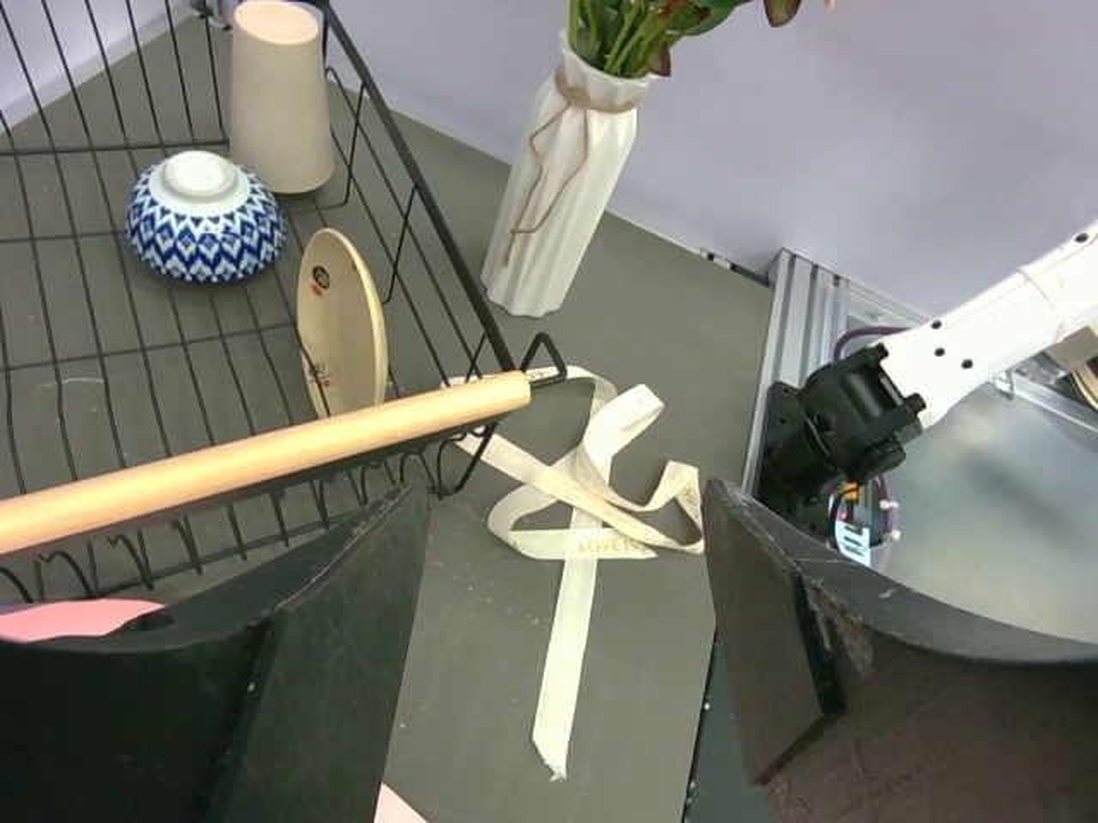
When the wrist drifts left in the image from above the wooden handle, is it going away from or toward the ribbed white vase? Away from.
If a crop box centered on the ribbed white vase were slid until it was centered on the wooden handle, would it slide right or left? Left.
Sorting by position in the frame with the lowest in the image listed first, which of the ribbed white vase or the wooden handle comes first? The wooden handle.
